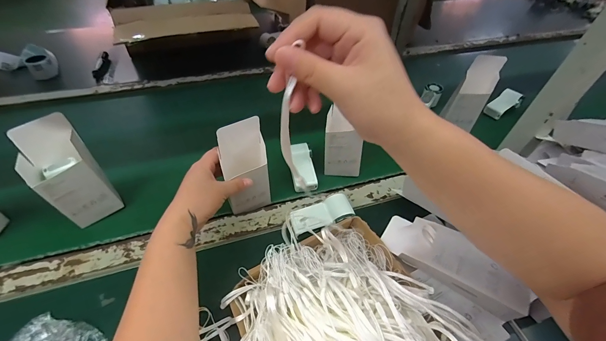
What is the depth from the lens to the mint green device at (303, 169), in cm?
48.6
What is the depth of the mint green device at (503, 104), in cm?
64.6
